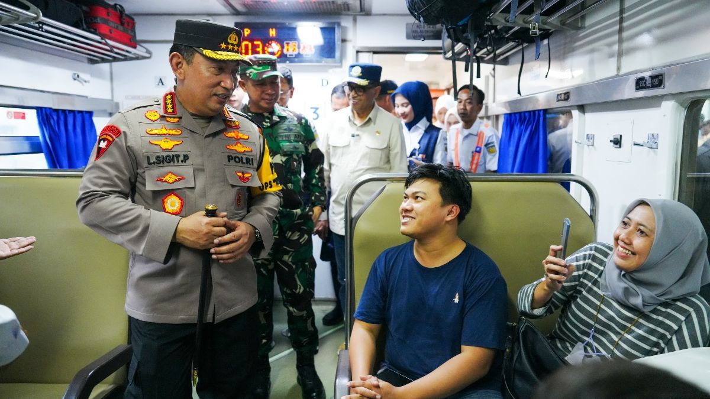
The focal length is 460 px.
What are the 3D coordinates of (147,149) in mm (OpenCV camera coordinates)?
(-759, -181, 1663)

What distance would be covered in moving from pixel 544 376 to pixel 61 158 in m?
4.58

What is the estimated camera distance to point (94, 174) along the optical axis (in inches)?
63.2

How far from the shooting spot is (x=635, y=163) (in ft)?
8.43

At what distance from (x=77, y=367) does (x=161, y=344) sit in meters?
0.71

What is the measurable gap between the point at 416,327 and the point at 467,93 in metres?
3.01

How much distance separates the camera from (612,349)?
166 centimetres

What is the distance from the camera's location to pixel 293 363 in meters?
3.38

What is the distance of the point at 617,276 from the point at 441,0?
66.6 inches

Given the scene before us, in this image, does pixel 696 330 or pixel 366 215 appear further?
pixel 366 215

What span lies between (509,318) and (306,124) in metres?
1.76

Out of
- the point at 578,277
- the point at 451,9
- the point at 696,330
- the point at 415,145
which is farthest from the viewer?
the point at 415,145

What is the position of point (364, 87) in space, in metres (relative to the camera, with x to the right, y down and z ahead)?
(0.07, -0.85, 3.46)

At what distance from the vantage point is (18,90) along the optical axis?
3.82m

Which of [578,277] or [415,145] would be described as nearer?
[578,277]

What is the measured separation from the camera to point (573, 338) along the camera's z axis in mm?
1812

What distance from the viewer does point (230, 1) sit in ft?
14.9

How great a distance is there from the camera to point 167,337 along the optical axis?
5.62 ft

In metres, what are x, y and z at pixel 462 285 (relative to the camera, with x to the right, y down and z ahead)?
(0.43, 0.34, 1.81)

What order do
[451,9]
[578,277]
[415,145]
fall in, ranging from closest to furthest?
[578,277] < [451,9] < [415,145]

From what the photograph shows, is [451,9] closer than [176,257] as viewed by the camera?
No

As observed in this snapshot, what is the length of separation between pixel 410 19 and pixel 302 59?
1.29 meters

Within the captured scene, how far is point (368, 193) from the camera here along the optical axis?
11.3ft
